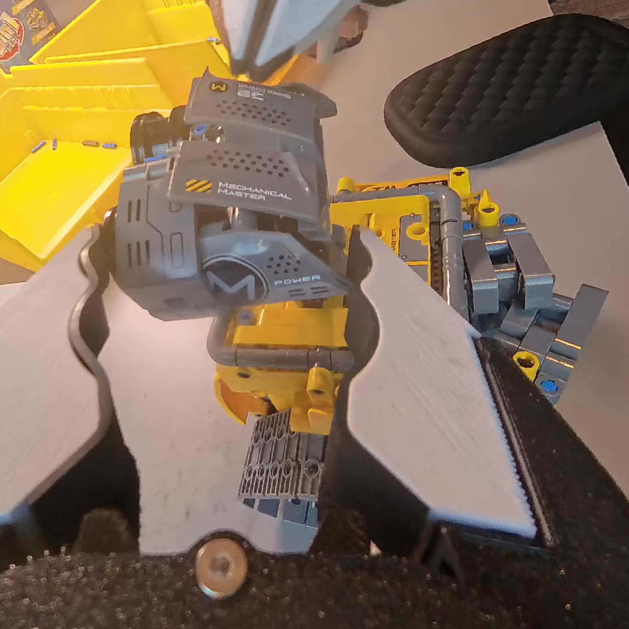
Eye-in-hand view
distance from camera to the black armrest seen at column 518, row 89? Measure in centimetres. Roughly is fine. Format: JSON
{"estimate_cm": 36}
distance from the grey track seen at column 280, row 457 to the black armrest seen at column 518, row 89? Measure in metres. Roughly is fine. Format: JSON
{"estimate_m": 0.33}
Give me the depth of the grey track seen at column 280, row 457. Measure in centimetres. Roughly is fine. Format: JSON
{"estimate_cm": 19}
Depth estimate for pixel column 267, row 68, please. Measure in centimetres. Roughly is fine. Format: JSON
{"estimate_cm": 13}
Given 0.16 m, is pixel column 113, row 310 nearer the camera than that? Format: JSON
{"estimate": false}
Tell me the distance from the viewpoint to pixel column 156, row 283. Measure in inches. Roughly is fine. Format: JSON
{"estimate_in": 5}
